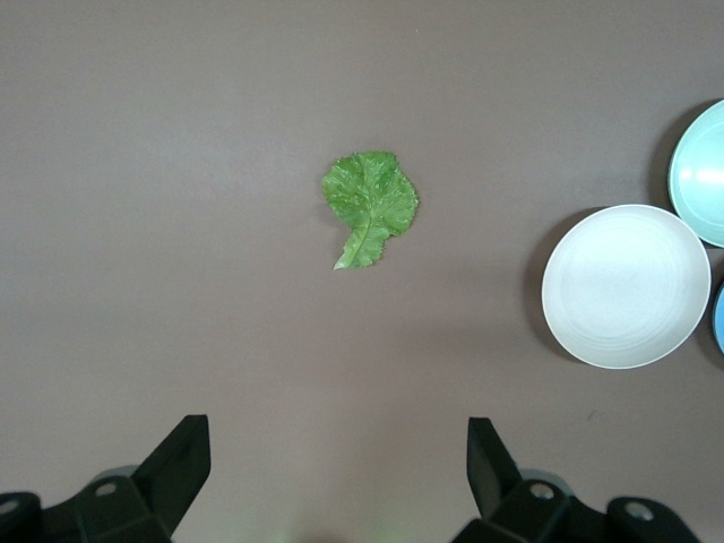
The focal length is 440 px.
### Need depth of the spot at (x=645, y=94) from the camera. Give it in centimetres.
57.4 cm.

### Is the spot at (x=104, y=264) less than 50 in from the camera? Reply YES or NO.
YES.

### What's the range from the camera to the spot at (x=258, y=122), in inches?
23.1 in.

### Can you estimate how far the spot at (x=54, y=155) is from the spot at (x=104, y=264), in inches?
6.3 in.

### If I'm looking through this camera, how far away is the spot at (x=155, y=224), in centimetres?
60.9 cm.

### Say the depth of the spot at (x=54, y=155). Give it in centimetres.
59.6 cm.

